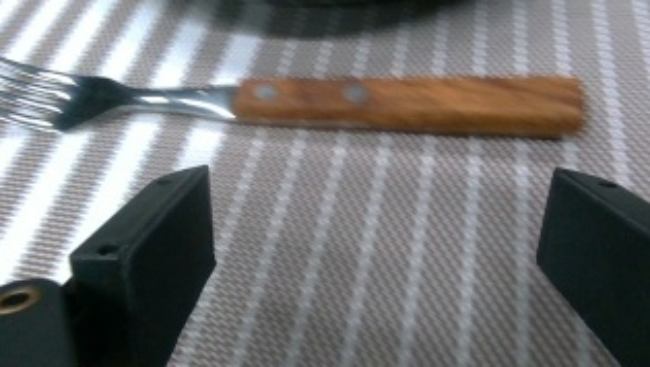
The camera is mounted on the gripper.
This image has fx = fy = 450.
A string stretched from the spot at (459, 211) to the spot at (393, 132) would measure 3.1cm.
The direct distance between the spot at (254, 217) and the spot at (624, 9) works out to 13.9cm.
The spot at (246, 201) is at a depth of 12.9cm.
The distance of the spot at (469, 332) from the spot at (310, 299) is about 3.8cm.
